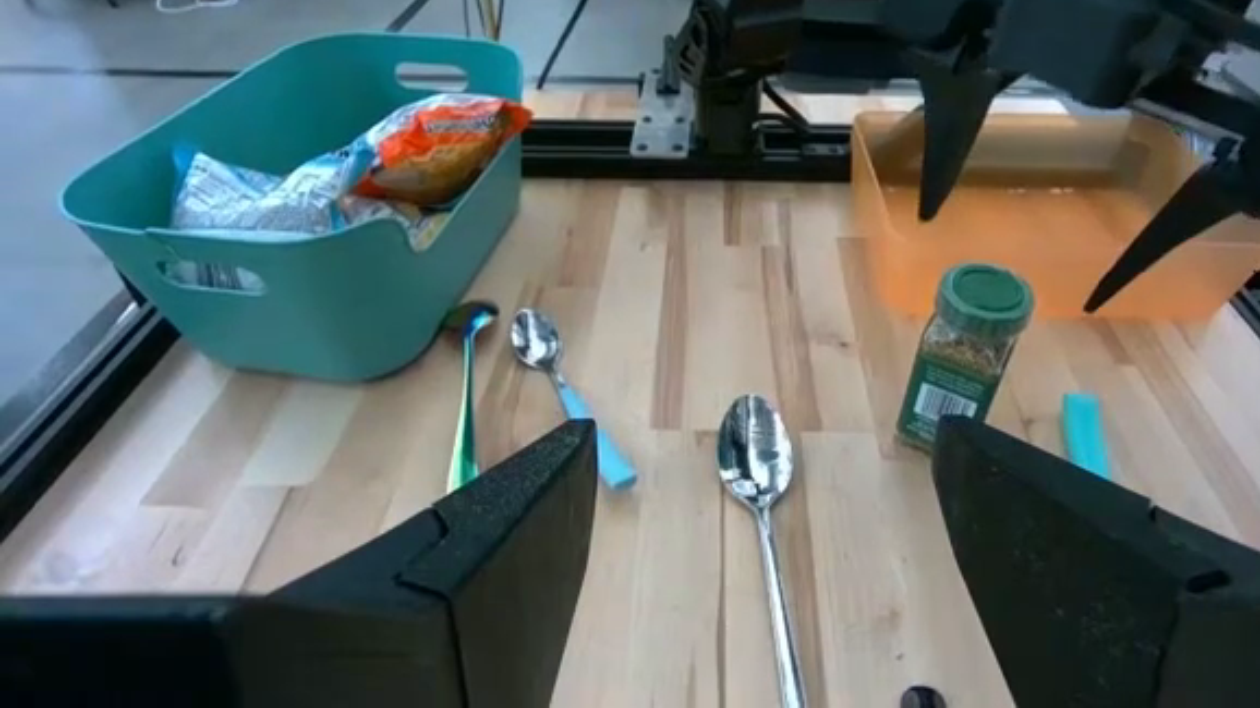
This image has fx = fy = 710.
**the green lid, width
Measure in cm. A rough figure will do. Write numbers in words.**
Four centimetres

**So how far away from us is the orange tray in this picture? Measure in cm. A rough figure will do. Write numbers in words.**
Fifty-nine centimetres

